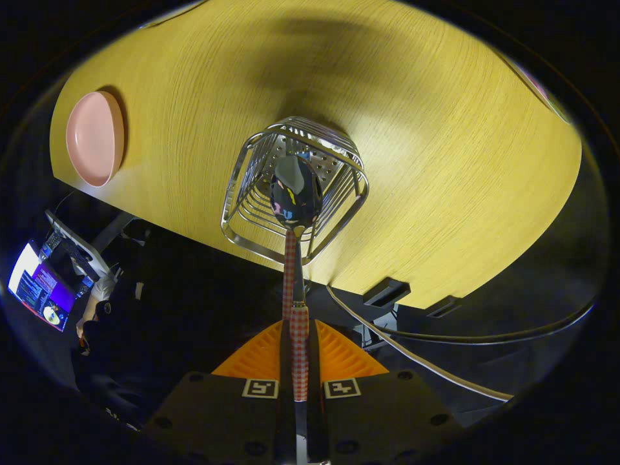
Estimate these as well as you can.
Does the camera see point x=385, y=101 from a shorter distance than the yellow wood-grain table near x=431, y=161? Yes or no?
yes
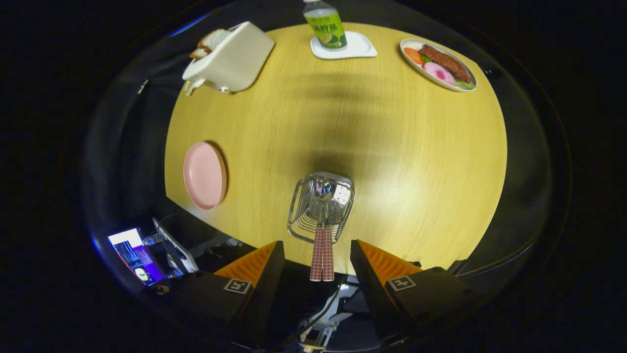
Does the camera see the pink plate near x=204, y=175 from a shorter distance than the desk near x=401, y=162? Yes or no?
no
